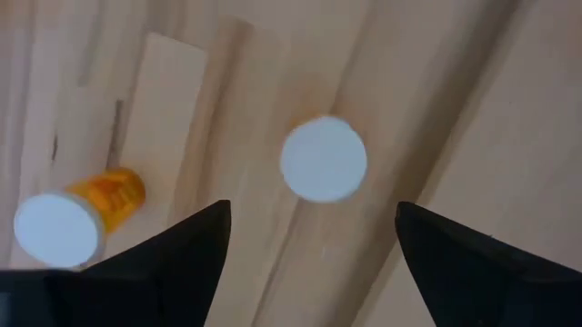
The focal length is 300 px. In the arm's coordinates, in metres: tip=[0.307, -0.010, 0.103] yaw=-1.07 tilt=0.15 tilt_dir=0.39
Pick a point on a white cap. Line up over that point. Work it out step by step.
White cap: pixel (324, 158)
Spot straight below the gripper: (310, 183)
Offset right in the image ≈ 0.007 m
Offset up in the image ≈ 0.013 m
Image right, in the arm's axes = (cos(yaw), sin(yaw)) = (cos(-1.07), sin(-1.07)) = (0.480, -0.877)
Image up, in the arm's axes = (-sin(yaw), cos(yaw)) = (0.877, 0.480)
Move = offset right × image right + offset up × image up = 0.007 × (0.480, -0.877) + 0.013 × (0.877, 0.480) = (0.015, 0.000) m
Goal = tip + move = (0.307, -0.010) + (0.015, 0.000) = (0.322, -0.010) m
Distance to move = √(0.015² + 0.000²) = 0.015 m
Lined up before moving (within 0.02 m)? 0.015 < 0.02, so yes
